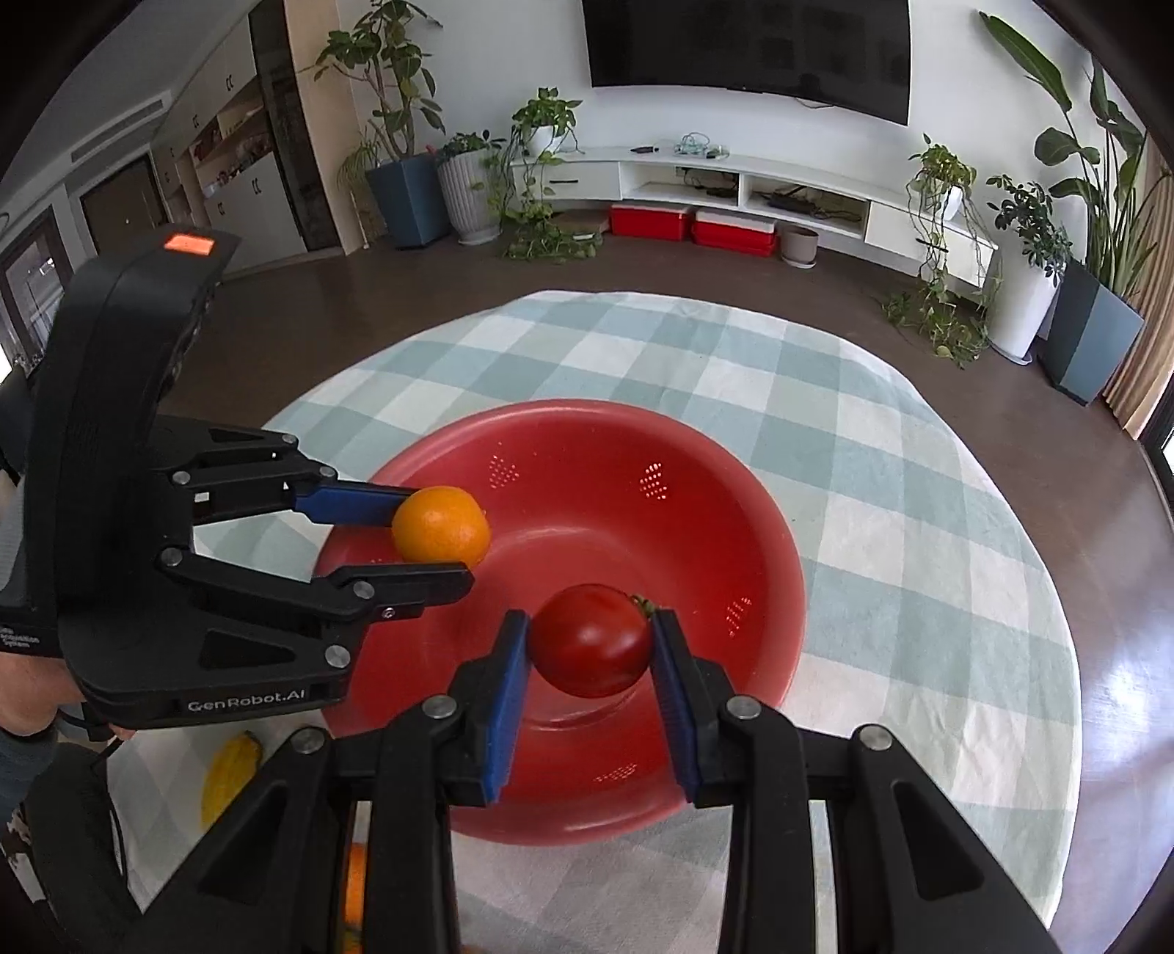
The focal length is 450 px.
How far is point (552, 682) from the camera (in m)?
0.110
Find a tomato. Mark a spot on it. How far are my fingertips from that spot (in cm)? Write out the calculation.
Where the fingertips would meet: pixel (592, 633), depth ≈ 12.9 cm
Tomato: pixel (588, 641), depth ≈ 10.4 cm
Forward = object depth − fingertip depth = 10.4 − 12.9 = -2.5 cm
Right of the fingertips ≈ -0.1 cm
Down from the fingertips ≈ -0.5 cm
Total distance = √(forward² + right² + down²) = √((-2.5)² + (-0.1)² + (-0.5)²) = 2.6 cm
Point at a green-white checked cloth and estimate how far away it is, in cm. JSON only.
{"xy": [939, 637], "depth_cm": 17.8}
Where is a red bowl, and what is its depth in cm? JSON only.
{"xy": [588, 492], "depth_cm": 23.4}
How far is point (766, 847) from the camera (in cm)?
4.5
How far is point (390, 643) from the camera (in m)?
0.179
